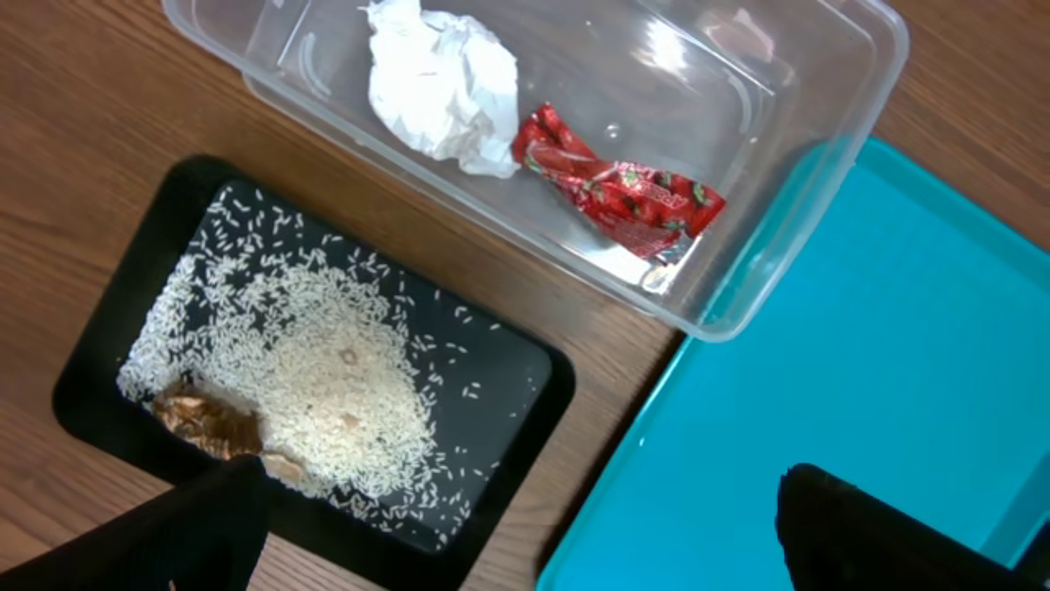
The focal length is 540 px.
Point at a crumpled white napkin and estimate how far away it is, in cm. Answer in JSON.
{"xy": [435, 82], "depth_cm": 30.4}
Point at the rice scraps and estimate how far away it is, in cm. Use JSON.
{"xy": [320, 378], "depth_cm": 35.1}
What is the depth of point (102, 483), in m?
0.352
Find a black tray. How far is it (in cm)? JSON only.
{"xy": [511, 386], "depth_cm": 36.3}
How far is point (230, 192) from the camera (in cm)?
33.8
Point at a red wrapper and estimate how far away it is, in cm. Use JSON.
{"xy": [622, 191], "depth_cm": 32.1}
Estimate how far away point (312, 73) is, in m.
0.333
